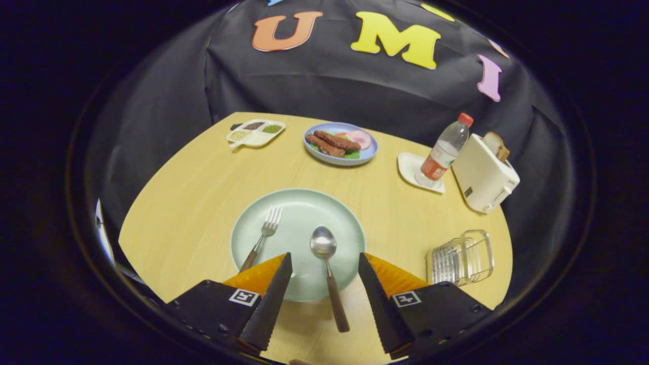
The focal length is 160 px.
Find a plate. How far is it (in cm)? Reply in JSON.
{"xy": [336, 127], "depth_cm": 49.3}
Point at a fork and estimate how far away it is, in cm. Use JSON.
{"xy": [271, 223], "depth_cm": 25.1}
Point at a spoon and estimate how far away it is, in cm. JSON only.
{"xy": [323, 241], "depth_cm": 24.1}
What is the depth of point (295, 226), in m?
0.26
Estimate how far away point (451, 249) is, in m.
0.18
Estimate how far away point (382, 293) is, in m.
0.07
